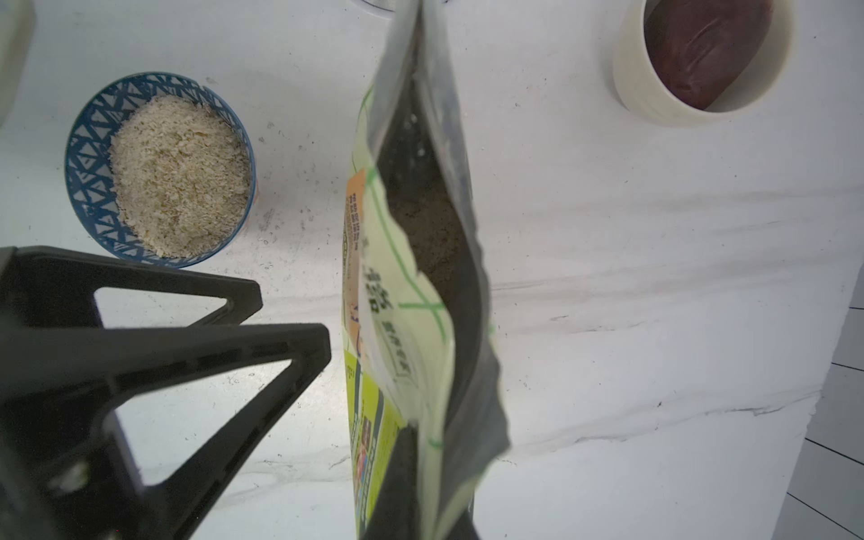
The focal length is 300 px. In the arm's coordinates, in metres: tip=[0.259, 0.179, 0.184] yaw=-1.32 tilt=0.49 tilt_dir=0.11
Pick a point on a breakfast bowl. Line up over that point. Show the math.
Breakfast bowl: at (89, 154)
Going straight down, the gripper lands at: (408, 336)
Gap right in the image ≈ -0.207 m
Gap up in the image ≈ 0.121 m
Image right, in the arm's axes = (cos(yaw), sin(yaw)) = (cos(-1.32), sin(-1.32)) = (0.248, -0.969)
Image up, in the arm's axes = (-sin(yaw), cos(yaw)) = (0.969, 0.248)
Move = gap right × image right + gap up × image up = -0.207 × (0.248, -0.969) + 0.121 × (0.969, 0.248) = (0.066, 0.231) m
New position = tip + move = (0.259, 0.179) + (0.066, 0.231) = (0.325, 0.410) m
Length of the move = √(0.066² + 0.231²) = 0.240 m
Lined up already (within 0.02 m)? 0.240 ≥ 0.02, so no
